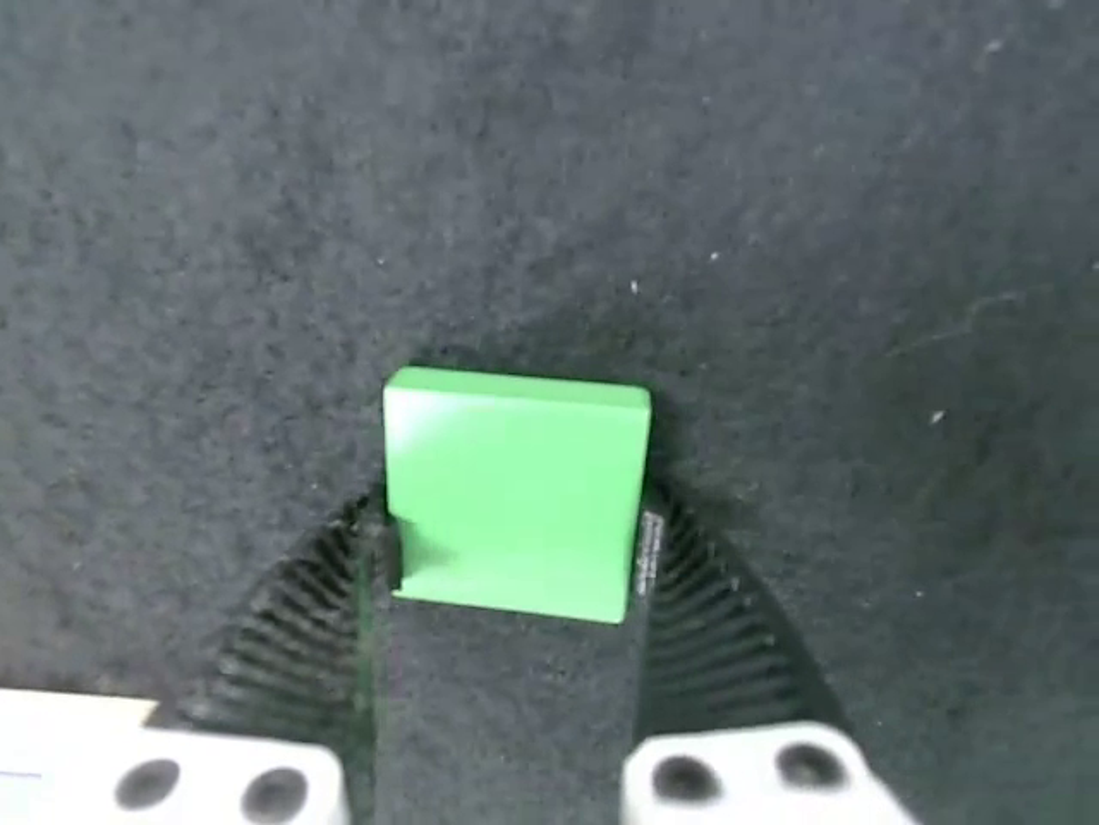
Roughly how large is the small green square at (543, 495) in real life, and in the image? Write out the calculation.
Real size ≈ 3.5 cm
Edge pixels: (386, 478), (637, 506)
Apparent size = √((637 - 386)² + (506 - 478)²) = 253 px
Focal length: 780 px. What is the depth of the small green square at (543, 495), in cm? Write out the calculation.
Depth = focal length · real size / apparent size = 780 · 3.5 / 253 = 10.8 cm
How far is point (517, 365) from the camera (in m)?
0.113
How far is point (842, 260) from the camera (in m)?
0.105
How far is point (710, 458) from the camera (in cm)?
11.8
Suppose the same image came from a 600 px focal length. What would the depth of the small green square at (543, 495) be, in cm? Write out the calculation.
Depth = focal length · real size / apparent size = 600 · 3.5 / 253 = 8.3 cm
